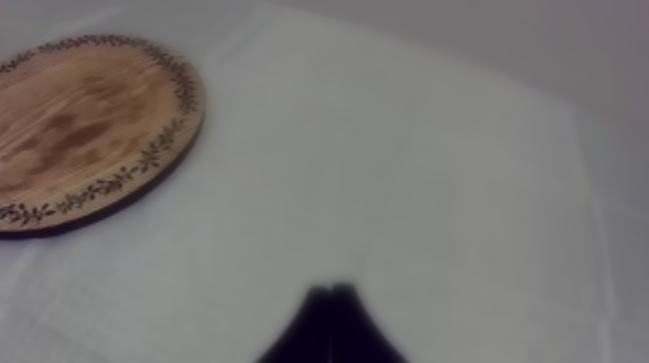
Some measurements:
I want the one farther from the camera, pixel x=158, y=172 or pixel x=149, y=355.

Pixel x=158, y=172.

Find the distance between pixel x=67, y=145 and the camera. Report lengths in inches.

13.7 inches.

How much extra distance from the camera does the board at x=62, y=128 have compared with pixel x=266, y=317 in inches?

3.2 inches.

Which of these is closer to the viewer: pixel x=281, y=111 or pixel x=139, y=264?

Pixel x=139, y=264.

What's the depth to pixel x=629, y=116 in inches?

22.3 inches.

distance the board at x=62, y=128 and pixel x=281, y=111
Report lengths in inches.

8.4 inches.

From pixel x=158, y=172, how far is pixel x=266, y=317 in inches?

5.7 inches.

